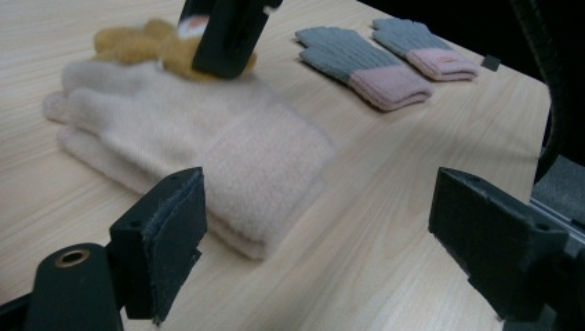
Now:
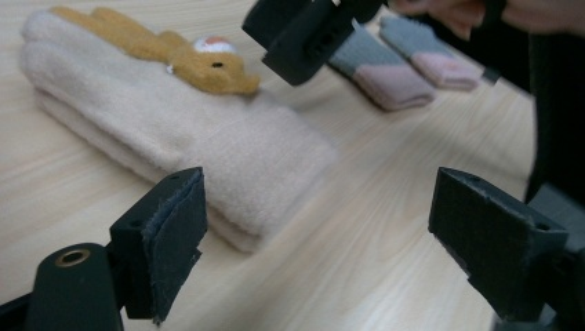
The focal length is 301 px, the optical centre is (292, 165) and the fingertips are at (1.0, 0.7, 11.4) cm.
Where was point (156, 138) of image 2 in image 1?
[160, 155]
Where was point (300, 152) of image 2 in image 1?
[298, 156]
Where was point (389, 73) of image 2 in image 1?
[384, 75]
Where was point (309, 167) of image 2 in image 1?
[308, 171]
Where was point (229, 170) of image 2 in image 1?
[230, 183]
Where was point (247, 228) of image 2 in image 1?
[251, 235]
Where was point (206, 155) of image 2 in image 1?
[208, 168]
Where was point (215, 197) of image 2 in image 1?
[219, 210]
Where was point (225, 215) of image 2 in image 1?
[230, 225]
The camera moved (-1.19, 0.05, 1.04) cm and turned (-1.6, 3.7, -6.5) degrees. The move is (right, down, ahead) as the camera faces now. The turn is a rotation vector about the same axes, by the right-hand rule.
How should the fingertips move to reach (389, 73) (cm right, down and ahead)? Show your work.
Same point in image 1: (384, 75)
Lens distortion: small
Corrected for the turn = (384, 75) rotated by (1.6, -3.7, 6.5) degrees = (374, 77)
Parallax in x = 374 - 389 = -15 px
Pixels from centre = 374 - 292 = 82 px
Depth = (focal length × move right - pixels from centre × move ahead) / parallax = (301 × (-1.19) - 82 × 1.04) / (-15) = (-358.19 - 85.28) / (-15) = -443.47 / (-15) = 29.6 cm
Right of the camera = (x - centre x) × depth / focal length = (389 - 292) × 29.6 / 301 = 9.5 cm
Down from the camera = (y - centre y) × depth / focal length = (73 - 165) × 29.6 / 301 = -9.0 cm
From the fingertips = (right, down, depth) - fingertips = (9.5, -9.0, 29.6) - (1.0, 0.7, 11.4) = (8.5, -9.7, 18.2) cm
Would the fingertips close on that exact spot? no
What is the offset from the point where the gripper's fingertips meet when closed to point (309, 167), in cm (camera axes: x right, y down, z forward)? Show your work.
Same point in image 1: (308, 171)
Lens distortion: small
Corrected for the turn = (308, 171) rotated by (1.6, -3.7, 6.5) degrees = (288, 163)
Parallax in x = 288 - 309 = -21 px
Pixels from centre = 288 - 292 = -4 px
Depth = (focal length × move right - pixels from centre × move ahead) / parallax = (301 × (-1.19) - (-4) × 1.04) / (-21) = (-358.19 - (-4.16)) / (-21) = -354.03 / (-21) = 16.9 cm
Right of the camera = (x - centre x) × depth / focal length = (309 - 292) × 16.9 / 301 = 1.0 cm
Down from the camera = (y - centre y) × depth / focal length = (167 - 165) × 16.9 / 301 = 0.1 cm
From the fingertips = (right, down, depth) - fingertips = (1.0, 0.1, 16.9) - (1.0, 0.7, 11.4) = (0.0, -0.6, 5.5) cm
Would the fingertips close on that exact spot? no
